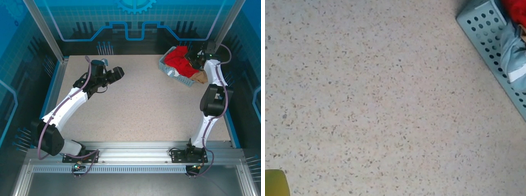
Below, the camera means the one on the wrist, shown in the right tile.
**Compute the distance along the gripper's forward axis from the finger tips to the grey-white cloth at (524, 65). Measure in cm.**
34.2 centimeters more.

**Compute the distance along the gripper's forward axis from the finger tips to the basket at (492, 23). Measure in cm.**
39.4 centimeters more.

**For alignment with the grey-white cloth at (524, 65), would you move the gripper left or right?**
Right, judging by the image.

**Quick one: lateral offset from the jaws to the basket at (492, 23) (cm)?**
Probably 11.3 centimeters right.

